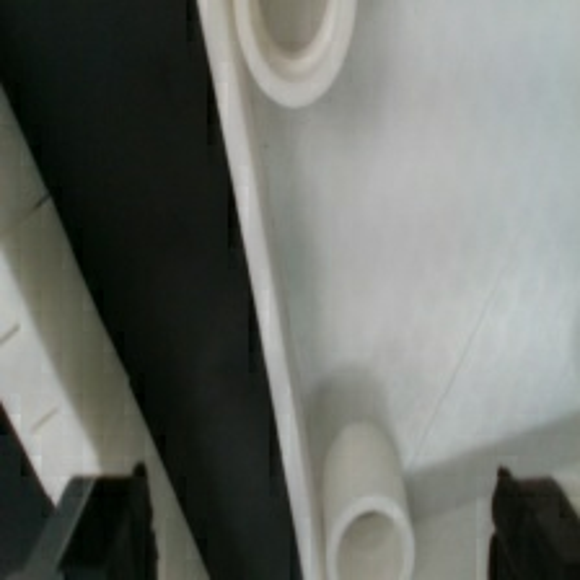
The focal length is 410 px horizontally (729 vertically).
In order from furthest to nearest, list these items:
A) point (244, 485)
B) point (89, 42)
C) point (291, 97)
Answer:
point (244, 485), point (89, 42), point (291, 97)

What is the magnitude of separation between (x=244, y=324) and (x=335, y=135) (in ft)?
0.18

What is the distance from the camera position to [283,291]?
158 mm

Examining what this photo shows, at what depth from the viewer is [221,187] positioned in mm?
152

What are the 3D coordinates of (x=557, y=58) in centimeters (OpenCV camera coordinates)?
(9.0, -4.4, 14.0)

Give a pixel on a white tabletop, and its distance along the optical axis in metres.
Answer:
(428,286), 0.159 metres

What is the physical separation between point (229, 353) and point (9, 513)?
0.354ft

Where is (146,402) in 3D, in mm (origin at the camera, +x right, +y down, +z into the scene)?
(-62, 28, 173)

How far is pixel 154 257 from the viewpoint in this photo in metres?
0.16

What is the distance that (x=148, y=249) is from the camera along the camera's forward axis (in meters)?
0.16

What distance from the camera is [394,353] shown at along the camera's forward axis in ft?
0.54

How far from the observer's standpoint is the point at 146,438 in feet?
0.56

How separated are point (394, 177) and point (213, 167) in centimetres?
6.6

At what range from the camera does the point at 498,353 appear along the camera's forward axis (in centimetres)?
16.6

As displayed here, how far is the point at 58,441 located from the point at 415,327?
0.434 feet

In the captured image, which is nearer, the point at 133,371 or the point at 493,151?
the point at 493,151

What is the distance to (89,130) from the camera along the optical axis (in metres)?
0.15

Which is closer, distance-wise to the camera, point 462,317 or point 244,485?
point 462,317
